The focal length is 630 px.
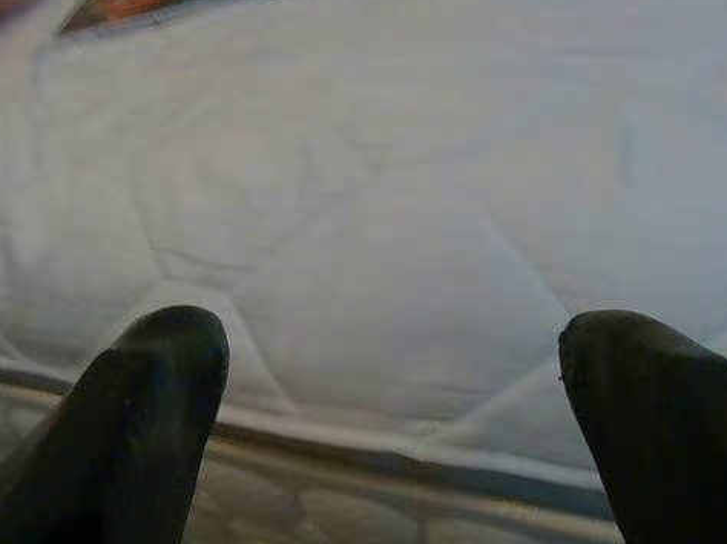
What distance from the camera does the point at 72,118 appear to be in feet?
1.367

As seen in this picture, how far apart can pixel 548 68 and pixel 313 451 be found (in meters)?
0.232

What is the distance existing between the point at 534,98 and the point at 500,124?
25 millimetres

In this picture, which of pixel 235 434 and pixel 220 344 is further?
pixel 235 434

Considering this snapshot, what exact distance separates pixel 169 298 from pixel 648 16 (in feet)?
0.978

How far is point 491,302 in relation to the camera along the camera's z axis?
10.11 inches

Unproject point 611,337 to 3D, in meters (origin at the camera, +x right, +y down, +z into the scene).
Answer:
(0.037, 0.010, 0.092)

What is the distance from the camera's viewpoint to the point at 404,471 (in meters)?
0.290

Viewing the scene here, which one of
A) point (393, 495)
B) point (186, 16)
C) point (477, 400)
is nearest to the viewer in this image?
point (477, 400)

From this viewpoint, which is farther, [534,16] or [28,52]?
[28,52]

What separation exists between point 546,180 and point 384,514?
0.187m

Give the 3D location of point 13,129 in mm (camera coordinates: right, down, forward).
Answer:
(-246, -100, 428)

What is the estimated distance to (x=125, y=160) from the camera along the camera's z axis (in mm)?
371

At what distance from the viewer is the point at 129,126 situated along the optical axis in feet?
1.287

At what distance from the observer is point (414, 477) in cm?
29.0

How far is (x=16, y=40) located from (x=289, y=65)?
0.314 m

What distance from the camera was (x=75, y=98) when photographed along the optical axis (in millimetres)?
434

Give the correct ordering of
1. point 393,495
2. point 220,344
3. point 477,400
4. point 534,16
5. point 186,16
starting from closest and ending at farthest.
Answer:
1. point 220,344
2. point 477,400
3. point 393,495
4. point 534,16
5. point 186,16

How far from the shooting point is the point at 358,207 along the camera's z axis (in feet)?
0.977

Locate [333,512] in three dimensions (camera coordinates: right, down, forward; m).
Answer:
(-0.016, 0.134, 0.340)

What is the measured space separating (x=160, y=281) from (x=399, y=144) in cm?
14.2

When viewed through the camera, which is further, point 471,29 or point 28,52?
point 28,52

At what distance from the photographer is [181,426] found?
0.080 meters
